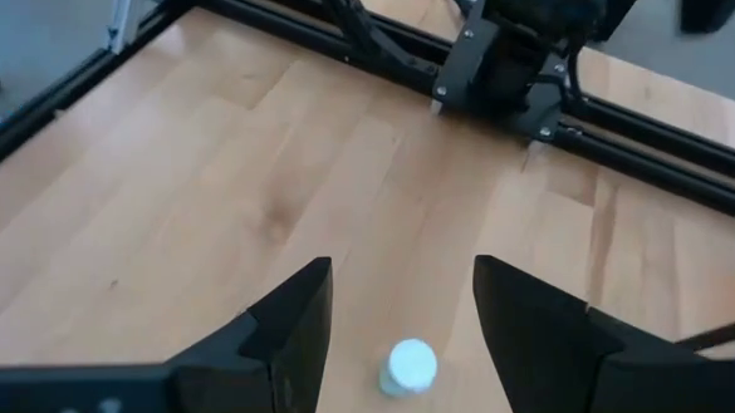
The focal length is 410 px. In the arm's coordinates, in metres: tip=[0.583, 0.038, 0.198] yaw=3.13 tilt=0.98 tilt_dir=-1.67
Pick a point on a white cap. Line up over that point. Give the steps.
White cap: at (412, 363)
Where the gripper would land: (345, 401)
Offset right in the image ≈ 0.031 m
Offset up in the image ≈ 0.010 m
Image right, in the arm's axes = (cos(yaw), sin(yaw)) = (cos(3.13), sin(3.13)) = (-1.000, 0.012)
Image up, in the arm's axes = (-sin(yaw), cos(yaw)) = (-0.012, -1.000)
Move = offset right × image right + offset up × image up = 0.031 × (-1.000, 0.012) + 0.010 × (-0.012, -1.000) = (-0.031, -0.010) m
Goal = tip + move = (0.583, 0.038) + (-0.031, -0.010) = (0.552, 0.028) m
Distance to move = √((-0.031)² + (-0.010)²) = 0.033 m
Lined up before the move (within 0.02 m)? 0.033 ≥ 0.02, so no
